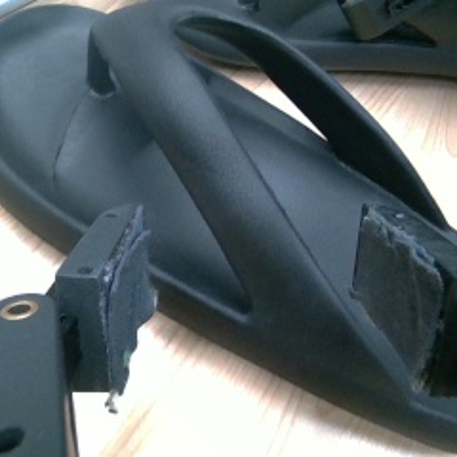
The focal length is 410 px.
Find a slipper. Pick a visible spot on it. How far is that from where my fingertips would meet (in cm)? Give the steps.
Where the fingertips would meet: pixel (246, 255), depth ≈ 11.4 cm
Slipper: pixel (99, 124), depth ≈ 17.8 cm
Forward = object depth − fingertip depth = 17.8 − 11.4 = 6.4 cm
Right of the fingertips ≈ -5.8 cm
Down from the fingertips ≈ -5.2 cm
Straight-line distance = √(forward² + right² + down²) = √(6.4² + (-5.8)² + (-5.2)²) = 10.1 cm
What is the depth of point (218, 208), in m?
0.134
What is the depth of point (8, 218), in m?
0.167
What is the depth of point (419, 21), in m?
0.240
